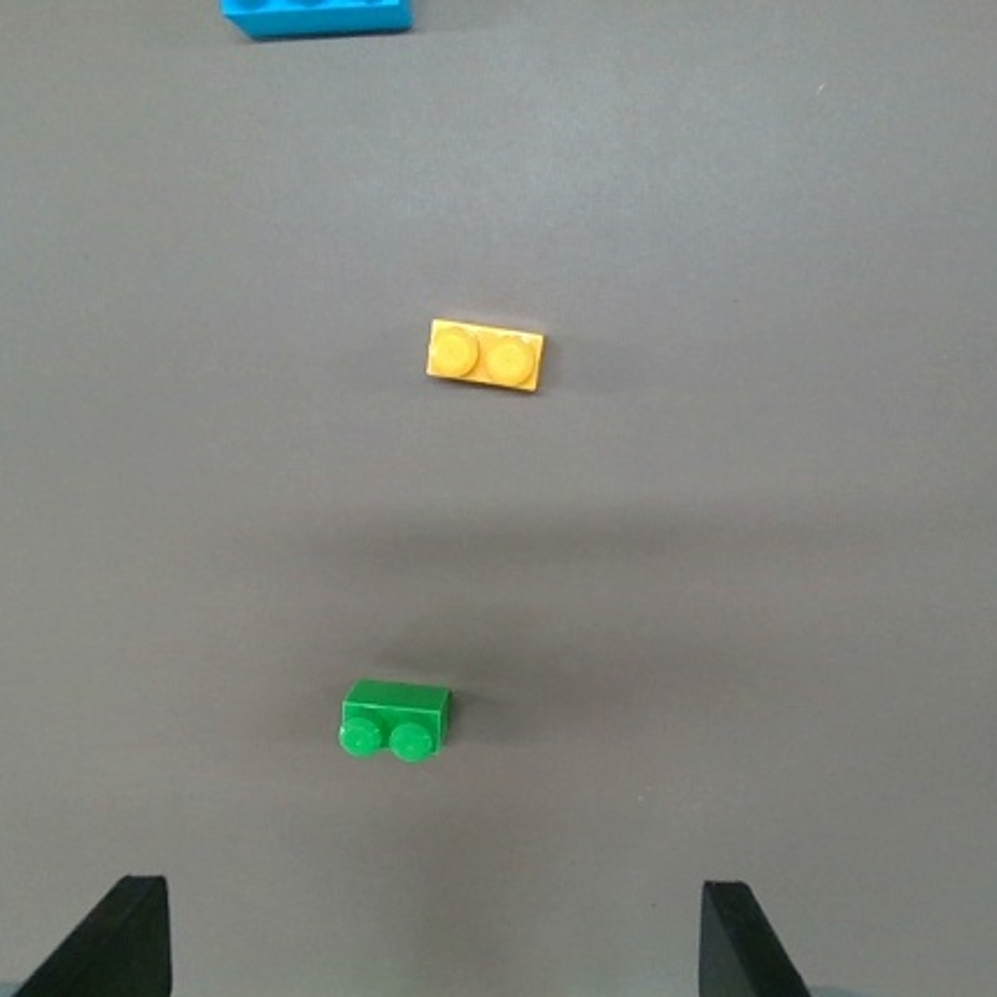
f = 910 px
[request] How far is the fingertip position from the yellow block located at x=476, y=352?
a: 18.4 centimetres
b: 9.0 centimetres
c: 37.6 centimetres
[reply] c
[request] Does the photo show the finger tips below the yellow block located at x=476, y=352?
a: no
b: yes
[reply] b
